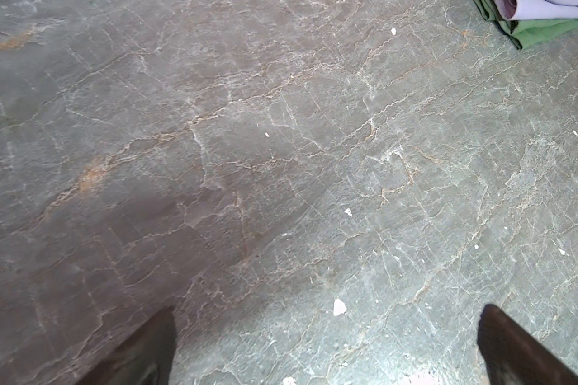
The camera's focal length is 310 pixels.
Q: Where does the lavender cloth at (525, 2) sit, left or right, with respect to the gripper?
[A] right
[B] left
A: [A]
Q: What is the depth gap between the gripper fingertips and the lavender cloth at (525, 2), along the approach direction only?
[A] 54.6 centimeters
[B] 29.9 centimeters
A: [B]
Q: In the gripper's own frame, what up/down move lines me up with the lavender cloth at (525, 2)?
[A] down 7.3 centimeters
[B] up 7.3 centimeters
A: [B]
